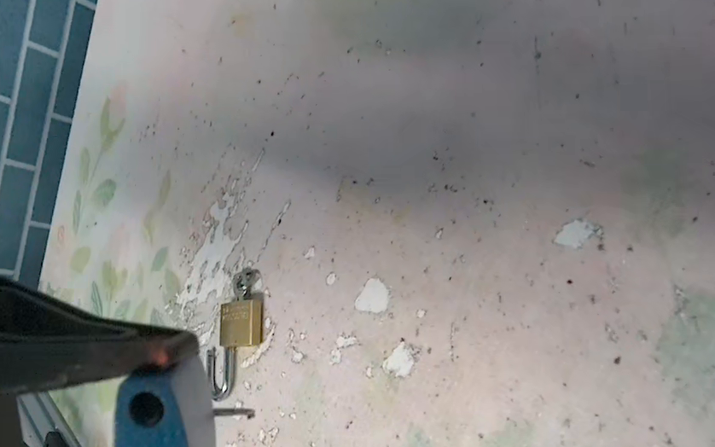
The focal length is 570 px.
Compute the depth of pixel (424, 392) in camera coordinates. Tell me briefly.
The camera sees pixel (424, 392) at a depth of 0.269 metres.
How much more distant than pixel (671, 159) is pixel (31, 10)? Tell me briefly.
Depth-wise, pixel (31, 10) exceeds pixel (671, 159) by 0.410 metres.
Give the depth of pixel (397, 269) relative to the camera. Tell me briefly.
Along the camera's viewing axis, pixel (397, 269) is 0.293 metres out.
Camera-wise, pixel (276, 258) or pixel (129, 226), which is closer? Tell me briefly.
Checking pixel (276, 258) against pixel (129, 226), the one with less depth is pixel (276, 258).
